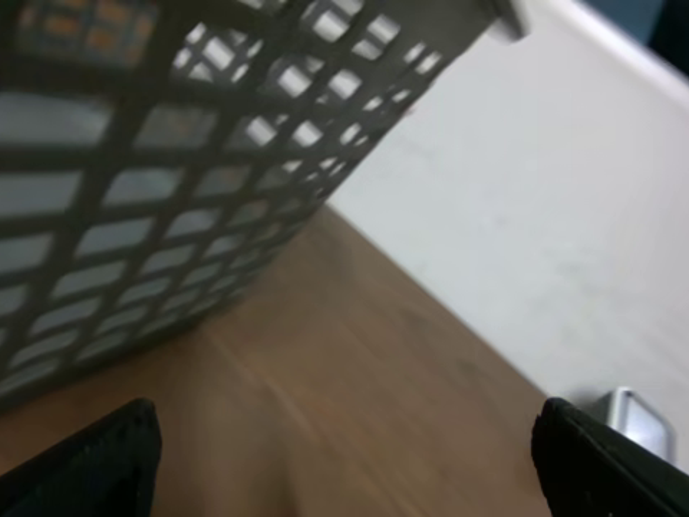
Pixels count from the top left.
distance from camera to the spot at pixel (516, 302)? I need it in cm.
The distance between the lens and the spot at pixel (516, 302) is 61.0cm.
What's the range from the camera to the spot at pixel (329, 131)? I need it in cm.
From the viewpoint of this photo, the spot at pixel (329, 131) is 20.5cm away.
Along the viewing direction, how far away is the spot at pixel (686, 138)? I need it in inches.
The depth of the spot at pixel (686, 138) is 19.6in.
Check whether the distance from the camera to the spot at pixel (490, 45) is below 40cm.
no
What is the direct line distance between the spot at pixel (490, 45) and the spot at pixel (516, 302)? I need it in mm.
The vector from the spot at pixel (490, 45) to the spot at pixel (516, 302) has a length of 318mm.
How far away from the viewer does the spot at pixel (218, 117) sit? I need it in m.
The depth of the spot at pixel (218, 117) is 0.141m.
